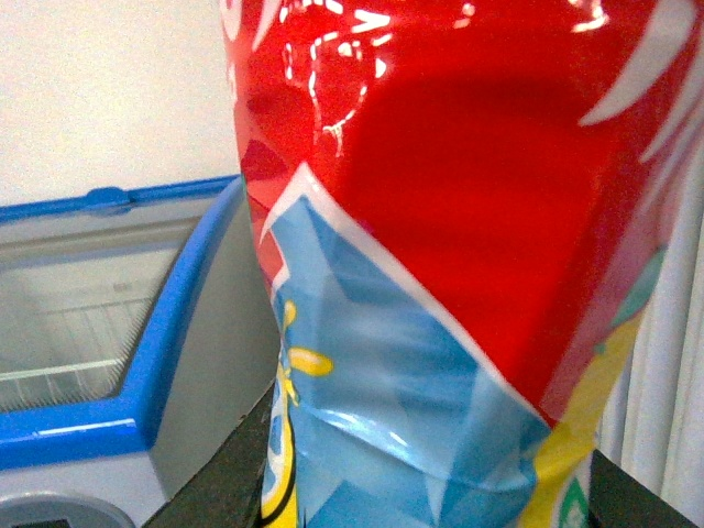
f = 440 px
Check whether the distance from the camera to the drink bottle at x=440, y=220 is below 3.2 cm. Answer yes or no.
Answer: no
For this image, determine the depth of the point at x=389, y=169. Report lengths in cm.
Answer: 5.6 cm
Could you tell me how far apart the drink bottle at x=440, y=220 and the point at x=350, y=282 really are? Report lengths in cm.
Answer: 1.5 cm
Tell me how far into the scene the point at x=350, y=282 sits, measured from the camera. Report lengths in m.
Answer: 0.061 m
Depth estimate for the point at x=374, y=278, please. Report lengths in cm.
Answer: 6.0 cm
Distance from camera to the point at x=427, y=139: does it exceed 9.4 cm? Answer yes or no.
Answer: no
